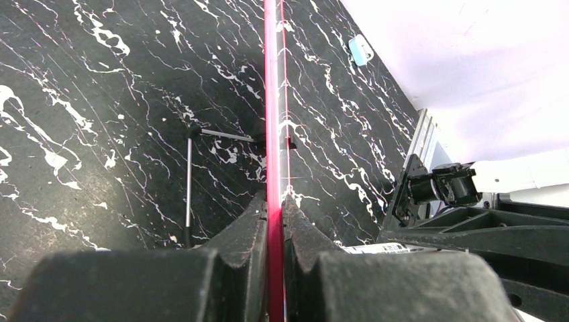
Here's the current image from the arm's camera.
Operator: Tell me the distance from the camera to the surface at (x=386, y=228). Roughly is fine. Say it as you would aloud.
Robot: Five hundred seventy-seven millimetres.
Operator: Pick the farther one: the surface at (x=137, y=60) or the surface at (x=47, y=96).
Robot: The surface at (x=137, y=60).
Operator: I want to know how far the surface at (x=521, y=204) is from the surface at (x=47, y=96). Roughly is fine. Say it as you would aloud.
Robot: Four hundred thirty-six millimetres.
